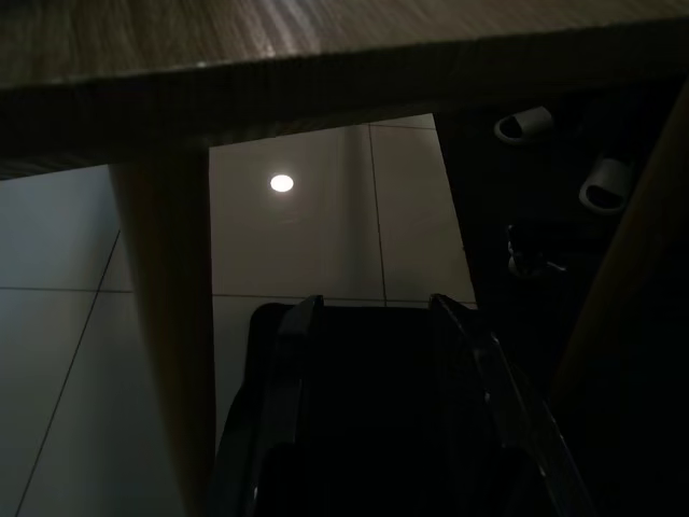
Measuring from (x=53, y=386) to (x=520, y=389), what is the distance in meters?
0.872

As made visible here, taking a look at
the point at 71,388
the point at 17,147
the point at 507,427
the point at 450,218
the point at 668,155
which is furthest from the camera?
the point at 450,218

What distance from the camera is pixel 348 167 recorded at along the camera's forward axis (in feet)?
3.593

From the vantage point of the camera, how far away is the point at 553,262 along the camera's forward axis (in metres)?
0.896

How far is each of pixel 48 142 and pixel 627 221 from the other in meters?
0.534

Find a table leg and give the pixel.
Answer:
(163,323)

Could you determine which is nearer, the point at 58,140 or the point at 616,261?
the point at 58,140

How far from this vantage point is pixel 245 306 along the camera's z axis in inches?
33.35

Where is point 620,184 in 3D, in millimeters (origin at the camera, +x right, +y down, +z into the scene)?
(636, -169, 995)

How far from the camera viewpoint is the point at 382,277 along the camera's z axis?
907mm

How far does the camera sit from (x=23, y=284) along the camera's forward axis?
830 millimetres

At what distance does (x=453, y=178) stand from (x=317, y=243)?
0.405 m

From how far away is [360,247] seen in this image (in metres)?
0.950

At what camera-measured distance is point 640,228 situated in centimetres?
46.2

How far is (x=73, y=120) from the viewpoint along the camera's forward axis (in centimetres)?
11.6

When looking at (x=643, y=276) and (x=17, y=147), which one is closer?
(x=17, y=147)

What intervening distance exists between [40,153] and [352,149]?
3.447ft

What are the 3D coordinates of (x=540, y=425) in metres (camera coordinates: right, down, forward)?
(0.032, 0.028, 0.070)
